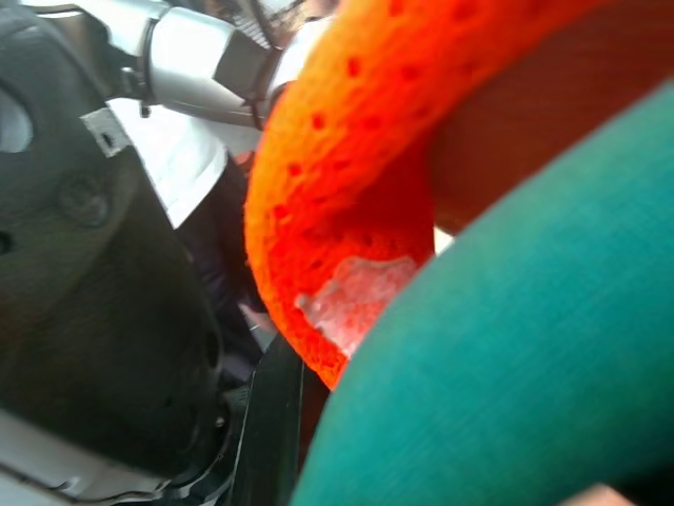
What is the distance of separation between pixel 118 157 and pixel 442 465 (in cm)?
23.5

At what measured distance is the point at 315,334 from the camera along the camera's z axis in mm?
69

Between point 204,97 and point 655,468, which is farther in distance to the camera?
point 204,97

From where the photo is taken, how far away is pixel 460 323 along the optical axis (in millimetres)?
56

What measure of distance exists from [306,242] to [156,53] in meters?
0.26

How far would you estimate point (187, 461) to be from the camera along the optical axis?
0.25m

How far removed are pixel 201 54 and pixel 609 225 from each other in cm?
27.0

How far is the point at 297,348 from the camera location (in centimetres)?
7.1

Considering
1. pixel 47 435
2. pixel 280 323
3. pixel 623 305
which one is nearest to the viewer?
pixel 623 305

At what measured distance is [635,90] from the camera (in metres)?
0.06

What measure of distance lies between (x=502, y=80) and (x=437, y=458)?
0.06 m

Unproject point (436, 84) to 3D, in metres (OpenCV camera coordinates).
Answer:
(0.015, -0.025, 0.061)

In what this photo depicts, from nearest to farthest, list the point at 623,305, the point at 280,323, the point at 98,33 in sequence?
1. the point at 623,305
2. the point at 280,323
3. the point at 98,33

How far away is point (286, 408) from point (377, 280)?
0.03 m

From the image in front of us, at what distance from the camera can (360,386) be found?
2.46 inches

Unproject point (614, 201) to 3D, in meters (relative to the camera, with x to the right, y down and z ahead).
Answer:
(0.035, -0.006, 0.051)

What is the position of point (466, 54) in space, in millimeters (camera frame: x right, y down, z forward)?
(19, -28, 58)

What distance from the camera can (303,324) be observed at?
69 millimetres

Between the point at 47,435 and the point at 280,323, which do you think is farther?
the point at 47,435

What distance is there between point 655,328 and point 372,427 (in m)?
0.04

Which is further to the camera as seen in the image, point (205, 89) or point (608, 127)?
point (205, 89)

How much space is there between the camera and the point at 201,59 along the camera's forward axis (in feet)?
0.86

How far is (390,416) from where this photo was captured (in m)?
0.06
